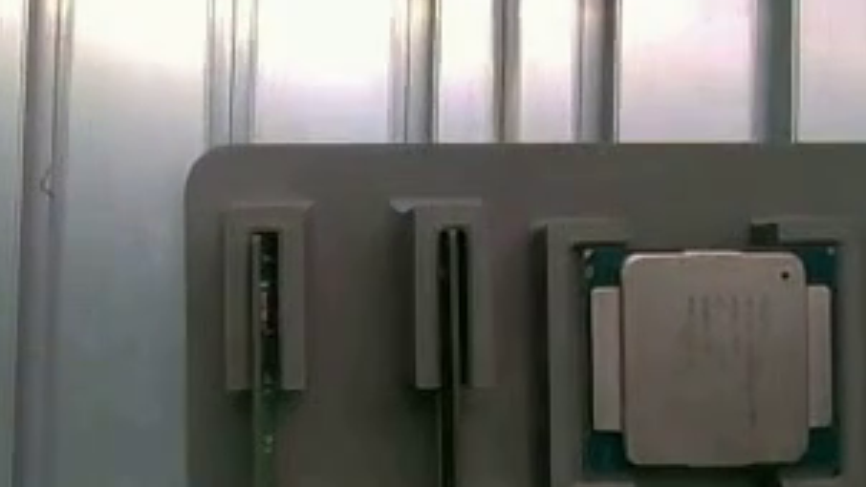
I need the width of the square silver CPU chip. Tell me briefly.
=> Just about 0.037 metres.
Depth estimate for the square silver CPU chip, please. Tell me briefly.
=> Looks like 0.225 metres.
